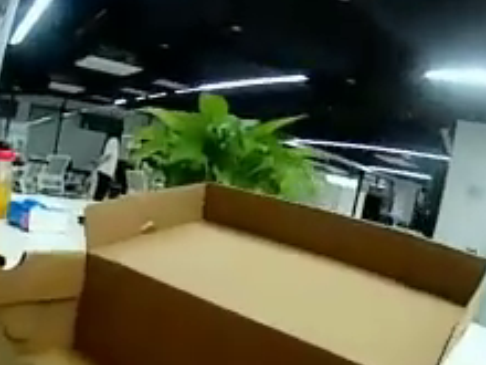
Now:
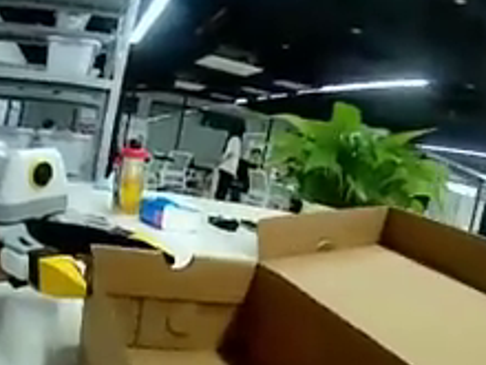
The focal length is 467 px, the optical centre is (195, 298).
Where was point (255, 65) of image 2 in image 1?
[134, 65]
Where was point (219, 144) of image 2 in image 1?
[97, 146]
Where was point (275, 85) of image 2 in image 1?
[154, 84]
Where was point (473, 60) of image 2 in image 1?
[355, 56]
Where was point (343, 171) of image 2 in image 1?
[209, 162]
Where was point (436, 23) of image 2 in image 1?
[319, 19]
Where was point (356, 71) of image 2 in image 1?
[236, 69]
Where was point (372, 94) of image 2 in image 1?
[252, 90]
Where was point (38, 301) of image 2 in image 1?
out of view
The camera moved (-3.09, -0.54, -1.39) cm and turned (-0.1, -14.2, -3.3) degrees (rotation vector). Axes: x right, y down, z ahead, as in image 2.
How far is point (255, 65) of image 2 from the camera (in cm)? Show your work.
In image 1: (134, 65)
Lens distortion: too large to triangulate
Depth ≈ 507.3 cm
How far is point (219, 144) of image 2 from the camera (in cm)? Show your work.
In image 1: (97, 146)
Lens distortion: too large to triangulate
Depth ≈ 579.8 cm
